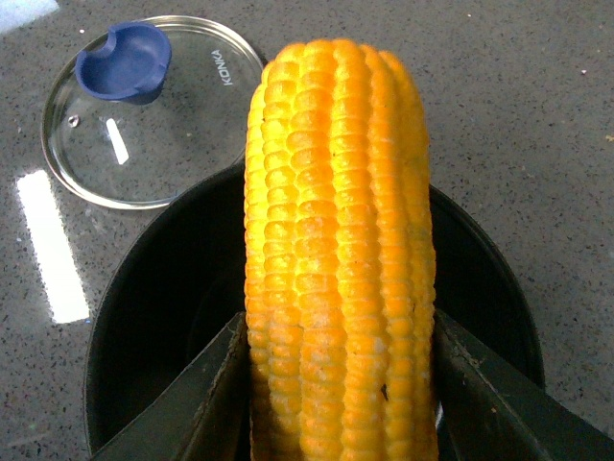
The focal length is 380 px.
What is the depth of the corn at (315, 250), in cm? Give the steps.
Actual span: about 4.5 cm
Opposite edges: (246, 251), (434, 249)
Span in pixels = sqrt((434 - 246)^2 + (251 - 249)^2) = 188 px
Depth = focal length * actual span / span in pixels = 380 * 4.5 / 188 = 9.1 cm
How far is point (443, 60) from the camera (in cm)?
30.3
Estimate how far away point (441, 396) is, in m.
0.091
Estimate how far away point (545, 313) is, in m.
0.229
